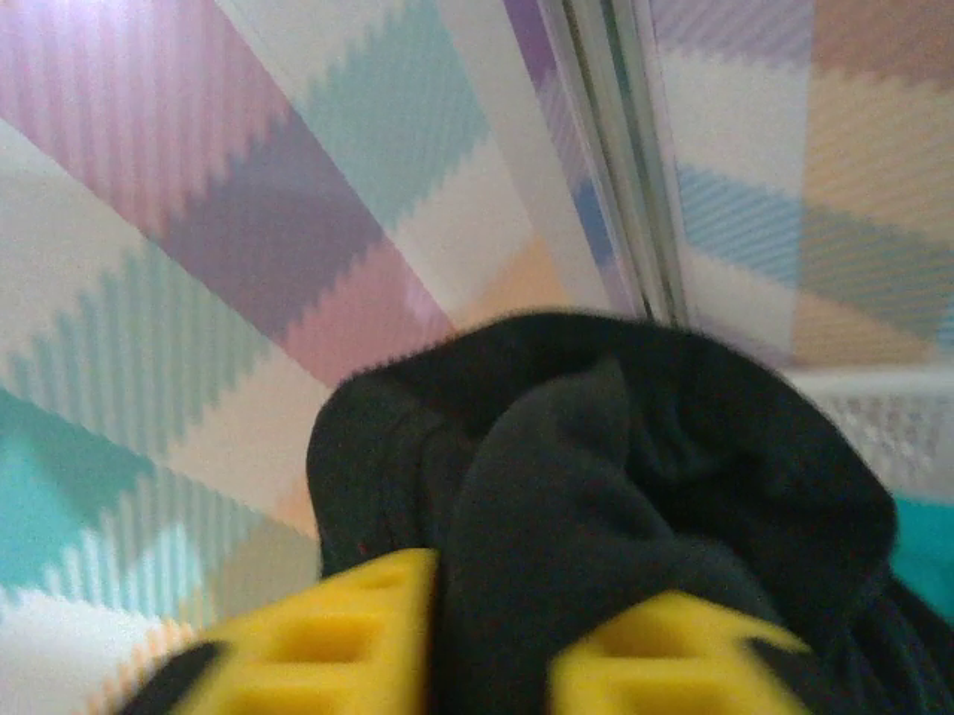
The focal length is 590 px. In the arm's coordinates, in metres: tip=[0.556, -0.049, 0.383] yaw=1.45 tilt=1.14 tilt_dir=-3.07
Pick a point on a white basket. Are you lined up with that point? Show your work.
White basket: at (880, 417)
Going straight down, the gripper lands at: (479, 580)
Offset right in the picture ≈ 0.145 m
Offset up in the picture ≈ 0.151 m
Picture right, in the arm's axes = (cos(yaw), sin(yaw)) = (cos(1.45), sin(1.45)) = (0.121, 0.993)
Picture up, in the arm's axes = (-sin(yaw), cos(yaw)) = (-0.993, 0.121)
Move = offset right * picture right + offset up * picture up = 0.145 * (0.121, 0.993) + 0.151 * (-0.993, 0.121) = (-0.132, 0.162) m
Goal = tip + move = (0.556, -0.049) + (-0.132, 0.162) = (0.424, 0.113) m
Distance to move = sqrt((-0.132)^2 + 0.162^2) = 0.209 m
Lined up (within 0.02 m)? 0.209 >= 0.02, so no
